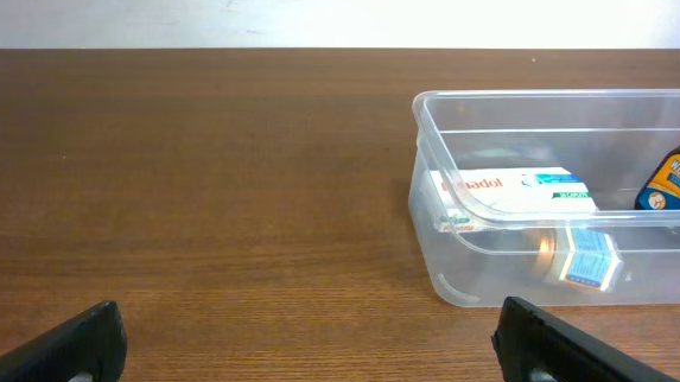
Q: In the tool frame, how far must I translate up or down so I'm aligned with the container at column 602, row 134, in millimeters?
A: 29mm down
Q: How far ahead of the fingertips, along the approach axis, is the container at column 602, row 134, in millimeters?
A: 227mm
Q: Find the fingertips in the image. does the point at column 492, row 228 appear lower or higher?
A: higher
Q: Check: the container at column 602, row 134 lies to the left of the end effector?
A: no
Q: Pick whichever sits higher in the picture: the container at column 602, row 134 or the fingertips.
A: the container at column 602, row 134
